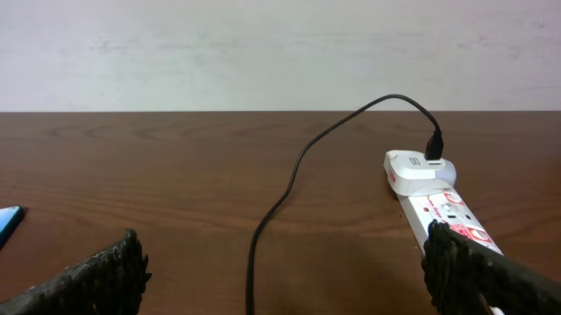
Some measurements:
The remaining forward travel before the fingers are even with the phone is 8.5 inches.
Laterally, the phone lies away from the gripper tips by 13.1 inches to the left.
